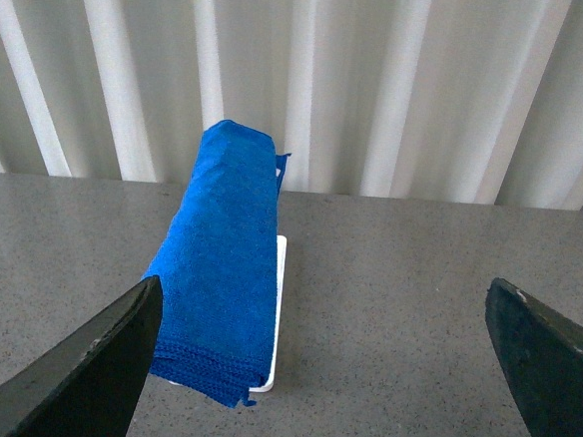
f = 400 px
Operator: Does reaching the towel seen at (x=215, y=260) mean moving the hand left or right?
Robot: left
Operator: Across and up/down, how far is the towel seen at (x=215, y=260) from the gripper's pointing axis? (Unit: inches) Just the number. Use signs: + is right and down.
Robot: (-2.3, 4.2)
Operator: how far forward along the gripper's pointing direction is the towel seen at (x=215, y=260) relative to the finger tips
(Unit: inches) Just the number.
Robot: 6.1
